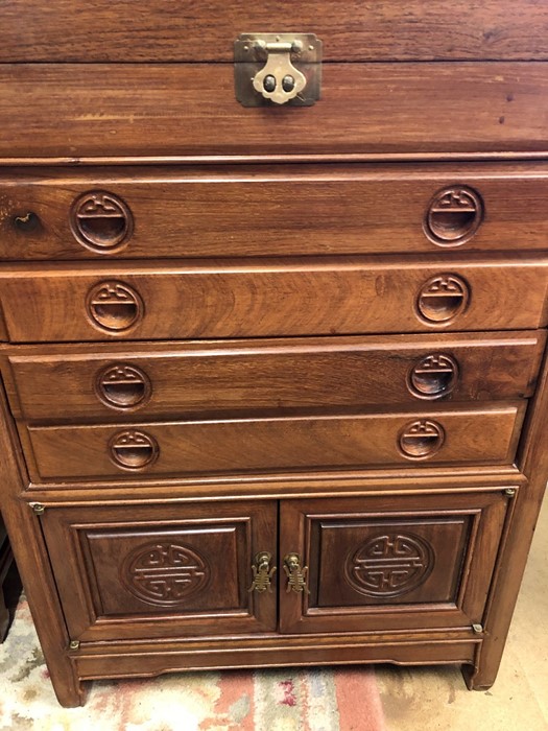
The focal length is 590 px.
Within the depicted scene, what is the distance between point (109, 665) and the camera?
0.97 m

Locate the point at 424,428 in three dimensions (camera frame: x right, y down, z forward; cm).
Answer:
(20, 9, 80)

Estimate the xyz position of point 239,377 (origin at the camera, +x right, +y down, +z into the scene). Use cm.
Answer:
(-4, 2, 74)

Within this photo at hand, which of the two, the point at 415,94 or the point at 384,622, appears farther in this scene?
the point at 384,622

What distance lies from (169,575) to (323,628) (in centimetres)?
27

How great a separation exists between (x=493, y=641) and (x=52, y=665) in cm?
72

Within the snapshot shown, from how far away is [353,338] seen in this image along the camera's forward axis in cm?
74

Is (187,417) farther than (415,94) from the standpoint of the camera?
Yes

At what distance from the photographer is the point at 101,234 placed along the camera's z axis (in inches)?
26.6

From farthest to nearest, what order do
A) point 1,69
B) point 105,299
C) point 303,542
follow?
point 303,542 → point 105,299 → point 1,69

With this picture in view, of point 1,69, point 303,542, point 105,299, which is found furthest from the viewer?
point 303,542

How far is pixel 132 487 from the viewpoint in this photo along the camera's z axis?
812 mm

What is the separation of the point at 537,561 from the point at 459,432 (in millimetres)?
670

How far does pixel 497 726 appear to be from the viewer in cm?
97

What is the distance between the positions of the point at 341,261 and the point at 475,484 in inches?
15.0

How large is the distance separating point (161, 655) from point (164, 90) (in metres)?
0.84

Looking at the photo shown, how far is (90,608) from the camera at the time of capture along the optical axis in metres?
0.92

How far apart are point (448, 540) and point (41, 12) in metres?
0.85

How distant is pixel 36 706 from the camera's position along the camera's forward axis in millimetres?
1004

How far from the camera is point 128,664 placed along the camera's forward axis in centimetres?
97

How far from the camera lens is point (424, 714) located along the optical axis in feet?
3.25

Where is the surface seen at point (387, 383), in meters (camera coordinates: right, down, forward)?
(0.15, 0.02, 0.76)
